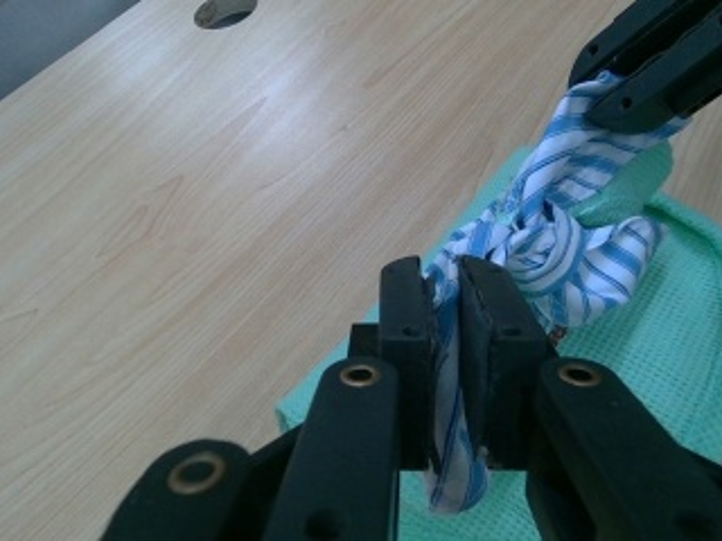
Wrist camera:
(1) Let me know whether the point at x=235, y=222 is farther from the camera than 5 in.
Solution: yes
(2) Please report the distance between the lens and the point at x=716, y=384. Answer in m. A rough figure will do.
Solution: around 0.16 m
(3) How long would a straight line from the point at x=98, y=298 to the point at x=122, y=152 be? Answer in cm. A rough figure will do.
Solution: around 10 cm
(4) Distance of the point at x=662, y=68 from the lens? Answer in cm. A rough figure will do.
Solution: around 12 cm
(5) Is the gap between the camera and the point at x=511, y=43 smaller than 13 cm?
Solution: no
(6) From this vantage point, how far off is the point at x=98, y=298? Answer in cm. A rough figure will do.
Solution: around 25 cm
